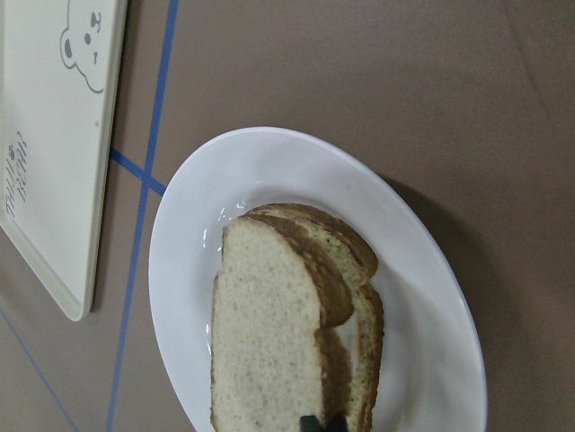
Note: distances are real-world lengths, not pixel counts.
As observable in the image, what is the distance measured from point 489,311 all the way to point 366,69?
126 millimetres

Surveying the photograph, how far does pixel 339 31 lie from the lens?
21.0 centimetres

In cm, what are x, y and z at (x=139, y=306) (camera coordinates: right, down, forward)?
(-13.7, 8.4, 38.1)

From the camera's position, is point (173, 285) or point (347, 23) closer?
point (347, 23)

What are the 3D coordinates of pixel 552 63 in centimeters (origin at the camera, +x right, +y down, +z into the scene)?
(9.9, -5.7, 15.5)

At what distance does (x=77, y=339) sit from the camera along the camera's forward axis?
0.49 m

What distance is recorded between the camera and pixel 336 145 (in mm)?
220

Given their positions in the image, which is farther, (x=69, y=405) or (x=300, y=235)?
(x=69, y=405)

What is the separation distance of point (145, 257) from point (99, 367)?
18.5 centimetres

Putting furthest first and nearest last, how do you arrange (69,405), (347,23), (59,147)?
(69,405) → (59,147) → (347,23)

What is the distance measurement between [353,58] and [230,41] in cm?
9.1

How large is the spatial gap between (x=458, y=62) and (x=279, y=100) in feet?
0.33

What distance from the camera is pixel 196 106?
0.29 meters

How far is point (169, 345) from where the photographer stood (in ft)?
0.97

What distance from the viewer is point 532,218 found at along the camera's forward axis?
16.7 centimetres

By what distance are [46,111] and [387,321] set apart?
0.42 m

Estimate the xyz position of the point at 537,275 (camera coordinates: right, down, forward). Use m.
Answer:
(0.102, 0.025, 0.169)

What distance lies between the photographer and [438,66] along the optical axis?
0.18 m

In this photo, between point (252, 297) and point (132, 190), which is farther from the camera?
point (132, 190)

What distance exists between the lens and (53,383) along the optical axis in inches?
22.21

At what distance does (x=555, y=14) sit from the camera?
15.2cm

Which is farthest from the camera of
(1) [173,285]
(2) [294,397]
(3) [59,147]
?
(3) [59,147]

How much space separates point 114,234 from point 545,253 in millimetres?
349
